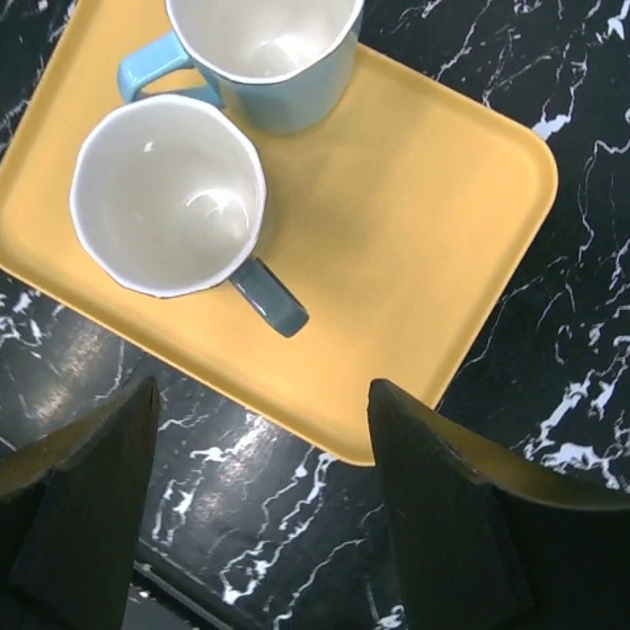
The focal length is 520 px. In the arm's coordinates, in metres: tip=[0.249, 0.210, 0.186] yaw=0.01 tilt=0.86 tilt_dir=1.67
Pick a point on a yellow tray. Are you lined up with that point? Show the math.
Yellow tray: pixel (412, 200)
Spot straight below the gripper: (295, 347)
Error right in the image ≈ 0.072 m
Error up in the image ≈ 0.087 m
Image right, in the arm's axes = (cos(yaw), sin(yaw)) = (cos(0.01), sin(0.01)) = (1.000, 0.010)
Image up, in the arm's axes = (-sin(yaw), cos(yaw)) = (-0.010, 1.000)
Move = error right × image right + error up × image up = 0.072 × (1.000, 0.010) + 0.087 × (-0.010, 1.000) = (0.071, 0.088) m
Target = tip + move = (0.249, 0.210) + (0.071, 0.088) = (0.320, 0.298) m
Distance to move = √(0.071² + 0.088²) = 0.113 m
Lined up (within 0.02 m)? 0.113 ≥ 0.02, so no
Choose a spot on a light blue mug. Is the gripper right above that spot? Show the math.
Light blue mug: pixel (276, 59)
Spot straight below the gripper: (295, 347)
Error right in the image ≈ -0.009 m
Error up in the image ≈ 0.174 m
Image right, in the arm's axes = (cos(yaw), sin(yaw)) = (cos(0.01), sin(0.01)) = (1.000, 0.010)
Image up, in the arm's axes = (-sin(yaw), cos(yaw)) = (-0.010, 1.000)
Move = error right × image right + error up × image up = -0.009 × (1.000, 0.010) + 0.174 × (-0.010, 1.000) = (-0.011, 0.174) m
Target = tip + move = (0.249, 0.210) + (-0.011, 0.174) = (0.238, 0.384) m
Distance to move = √((-0.011)² + 0.174²) = 0.174 m
Lined up (within 0.02 m)? 0.174 ≥ 0.02, so no
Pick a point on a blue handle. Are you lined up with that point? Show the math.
Blue handle: pixel (164, 55)
Spot straight below the gripper: (295, 347)
Error right in the image ≈ -0.049 m
Error up in the image ≈ 0.131 m
Image right, in the arm's axes = (cos(yaw), sin(yaw)) = (cos(0.01), sin(0.01)) = (1.000, 0.010)
Image up, in the arm's axes = (-sin(yaw), cos(yaw)) = (-0.010, 1.000)
Move = error right × image right + error up × image up = -0.049 × (1.000, 0.010) + 0.131 × (-0.010, 1.000) = (-0.050, 0.131) m
Target = tip + move = (0.249, 0.210) + (-0.050, 0.131) = (0.199, 0.341) m
Distance to move = √((-0.050)² + 0.131²) = 0.140 m
Lined up (within 0.02 m)? 0.140 ≥ 0.02, so no
